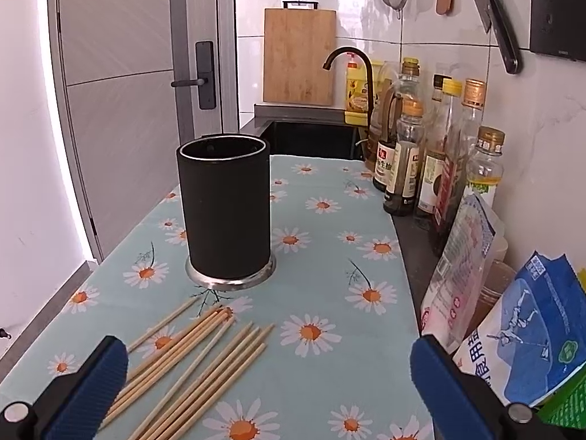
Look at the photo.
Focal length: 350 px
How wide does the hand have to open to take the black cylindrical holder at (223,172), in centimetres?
9.9 cm.
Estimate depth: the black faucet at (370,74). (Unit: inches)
38.7 in.
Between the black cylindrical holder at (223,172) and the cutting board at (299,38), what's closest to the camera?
The black cylindrical holder.
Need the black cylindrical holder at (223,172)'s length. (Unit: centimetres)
19.6 cm.
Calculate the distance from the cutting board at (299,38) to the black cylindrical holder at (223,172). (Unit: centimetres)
98.6 cm.
